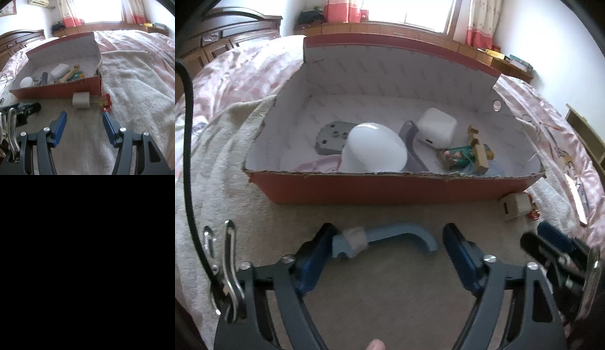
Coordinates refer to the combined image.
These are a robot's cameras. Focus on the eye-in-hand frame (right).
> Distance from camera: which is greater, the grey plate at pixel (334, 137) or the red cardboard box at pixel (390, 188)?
grey plate
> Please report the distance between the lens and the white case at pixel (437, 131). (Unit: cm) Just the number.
15.8
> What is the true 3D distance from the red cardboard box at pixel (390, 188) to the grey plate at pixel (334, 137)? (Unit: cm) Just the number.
8.6
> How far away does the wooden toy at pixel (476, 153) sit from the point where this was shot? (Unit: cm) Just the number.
15.0
